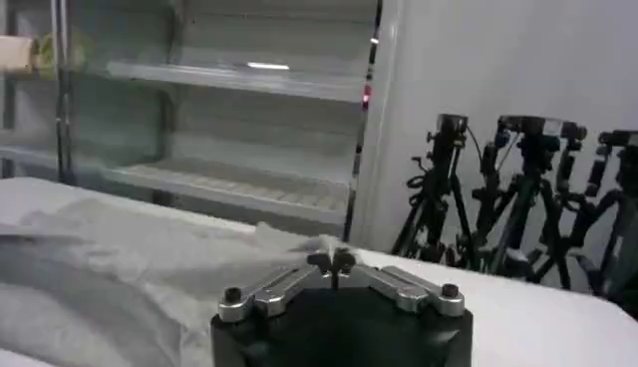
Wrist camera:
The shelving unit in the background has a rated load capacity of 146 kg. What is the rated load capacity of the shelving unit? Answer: 146 kg
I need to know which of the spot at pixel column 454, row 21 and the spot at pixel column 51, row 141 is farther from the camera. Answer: The spot at pixel column 51, row 141
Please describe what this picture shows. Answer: The picture shows a robotic gripper in front of a white table with a grey cloth on it, with largely empty shelving and several black tripod-like stands in the background.
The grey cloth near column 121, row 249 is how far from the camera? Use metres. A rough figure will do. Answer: About 0.5 m
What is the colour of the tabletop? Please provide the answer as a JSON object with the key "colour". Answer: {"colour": "white"}
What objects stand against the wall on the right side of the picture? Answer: They are black tripod-like stands with equipment attached.
